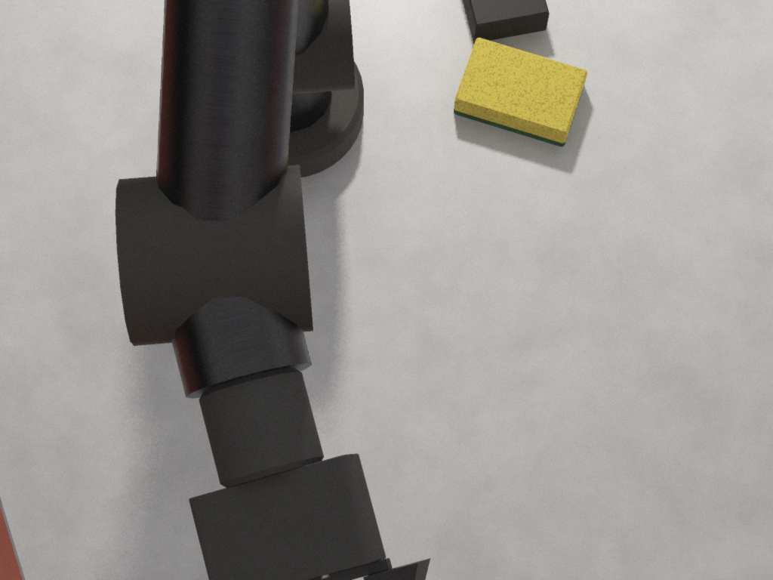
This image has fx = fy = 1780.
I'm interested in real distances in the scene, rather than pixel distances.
Prompt: Any idea how far point x=497, y=122 is from point x=535, y=90? Reply in plain English.
Response: It's about 0.04 m.

Prompt: depth of the sponge at x=520, y=92
Reply in plain English.
Response: 1.37 m.

Prompt: If you measured straight from the sponge at x=520, y=92 to point x=593, y=256 with a ruler, what would you get? Reply in plain English.
Response: Approximately 0.14 m.

Prompt: So how far away from us is point x=551, y=91 in this picture? Reply in plain English.
Response: 1.37 m.

Prompt: Depth to point x=569, y=229, please. Reply in plain English.
Response: It's about 1.36 m away.

Prompt: Find the depth of point x=455, y=33. Reply in plain English.
Response: Roughly 1.41 m from the viewpoint.

Prompt: Could you estimate how far point x=497, y=122 is from the camera? Reply in plain English.
Response: That's 1.38 m.

Prompt: please estimate depth for point x=475, y=335
Reply in plain English.
Response: 1.33 m.

